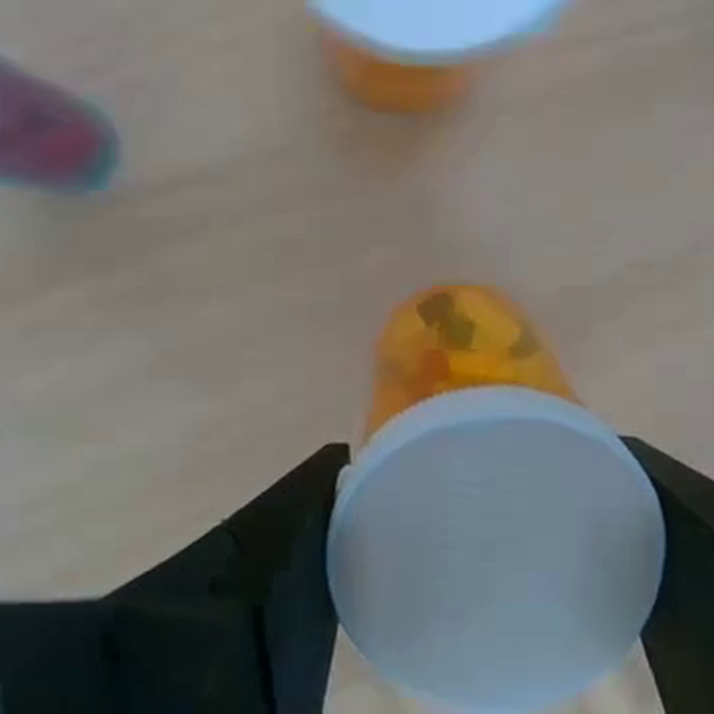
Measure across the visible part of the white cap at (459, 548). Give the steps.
Actual span ≈ 4.2 cm
Endpoints: (328, 548), (663, 548)
Span in the image = 663 - 328 = 335 px
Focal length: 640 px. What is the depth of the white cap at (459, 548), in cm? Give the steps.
Distance = focal length · actual span / span in the image = 640 · 4.2 / 335 = 8.0 cm
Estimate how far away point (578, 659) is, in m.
0.08
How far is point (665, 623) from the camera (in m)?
0.08
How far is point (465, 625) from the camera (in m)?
0.08
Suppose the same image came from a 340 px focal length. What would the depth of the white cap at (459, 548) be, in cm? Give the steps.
Distance = focal length · actual span / span in the image = 340 · 4.2 / 335 = 4.3 cm
